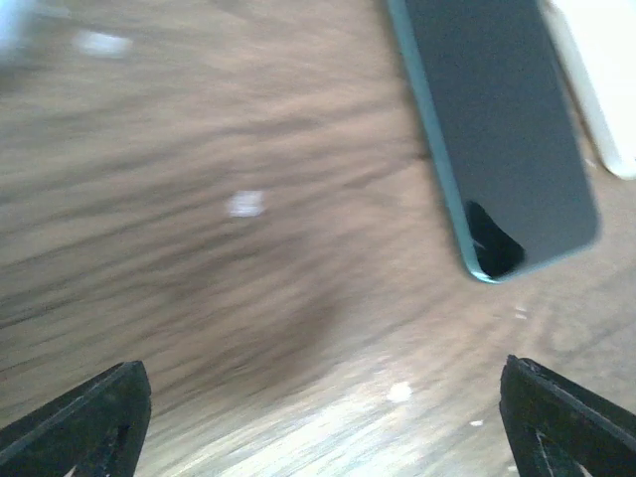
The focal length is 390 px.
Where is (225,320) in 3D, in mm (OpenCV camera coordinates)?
(-31, 25, 124)

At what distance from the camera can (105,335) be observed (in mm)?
113

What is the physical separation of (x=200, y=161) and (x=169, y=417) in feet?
0.26

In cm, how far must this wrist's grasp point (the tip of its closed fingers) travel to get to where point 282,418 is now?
4.1

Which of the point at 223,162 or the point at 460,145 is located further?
the point at 460,145

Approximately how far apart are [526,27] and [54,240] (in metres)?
0.20

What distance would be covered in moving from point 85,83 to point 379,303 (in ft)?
0.39

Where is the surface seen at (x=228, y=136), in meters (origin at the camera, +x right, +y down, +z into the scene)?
(-0.032, -0.035, 0.130)

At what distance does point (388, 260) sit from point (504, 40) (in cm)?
10.8

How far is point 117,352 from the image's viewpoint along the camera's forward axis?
0.11 m

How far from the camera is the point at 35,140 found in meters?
0.11

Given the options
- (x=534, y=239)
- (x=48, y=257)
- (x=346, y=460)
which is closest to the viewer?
(x=48, y=257)

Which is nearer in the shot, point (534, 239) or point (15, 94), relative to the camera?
point (15, 94)

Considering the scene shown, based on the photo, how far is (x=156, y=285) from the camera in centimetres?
11.9

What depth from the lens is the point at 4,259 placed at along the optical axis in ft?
0.35

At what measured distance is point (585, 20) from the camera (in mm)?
183

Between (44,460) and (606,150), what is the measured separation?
0.23 m

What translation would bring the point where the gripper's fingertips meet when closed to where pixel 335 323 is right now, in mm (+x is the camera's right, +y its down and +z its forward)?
(4, -6, 40)

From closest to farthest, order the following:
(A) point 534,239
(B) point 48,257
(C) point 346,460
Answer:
(B) point 48,257 → (C) point 346,460 → (A) point 534,239

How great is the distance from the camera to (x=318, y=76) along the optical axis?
142mm

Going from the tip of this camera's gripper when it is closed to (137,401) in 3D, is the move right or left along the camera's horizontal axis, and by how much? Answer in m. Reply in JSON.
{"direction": "left", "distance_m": 0.043}

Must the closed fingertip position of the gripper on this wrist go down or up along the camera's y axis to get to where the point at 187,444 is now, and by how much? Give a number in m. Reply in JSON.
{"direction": "down", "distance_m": 0.027}

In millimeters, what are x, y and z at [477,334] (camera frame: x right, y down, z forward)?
(61, 36, 152)

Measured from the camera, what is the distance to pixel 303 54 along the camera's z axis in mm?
142

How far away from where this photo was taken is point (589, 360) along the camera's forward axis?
0.17 metres

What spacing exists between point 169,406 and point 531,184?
16.0 centimetres

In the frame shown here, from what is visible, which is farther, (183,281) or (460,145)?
(460,145)
